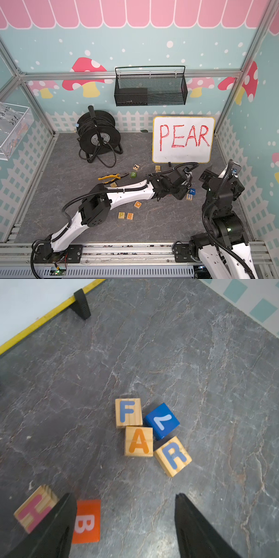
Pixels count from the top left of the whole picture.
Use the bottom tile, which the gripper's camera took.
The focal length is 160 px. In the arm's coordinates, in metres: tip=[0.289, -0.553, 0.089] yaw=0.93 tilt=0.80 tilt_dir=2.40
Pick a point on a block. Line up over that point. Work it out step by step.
Block: at (138, 441)
Spot straight below the gripper: (117, 489)
Gap right in the picture ≈ 0.022 m
Gap up in the picture ≈ 0.045 m
Picture right, in the arm's axes = (cos(yaw), sin(yaw)) = (cos(0.93), sin(0.93)) = (0.598, 0.802)
Picture up, in the arm's axes = (-sin(yaw), cos(yaw)) = (-0.802, 0.598)
Move = gap right × picture right + gap up × picture up = 0.022 × (0.598, 0.802) + 0.045 × (-0.802, 0.598) = (-0.023, 0.045) m
Goal = tip + move = (0.289, -0.553) + (-0.023, 0.045) = (0.266, -0.508) m
Distance to move = √((-0.023)² + 0.045²) = 0.051 m
Lined up already (within 0.02 m)? 0.051 ≥ 0.02, so no
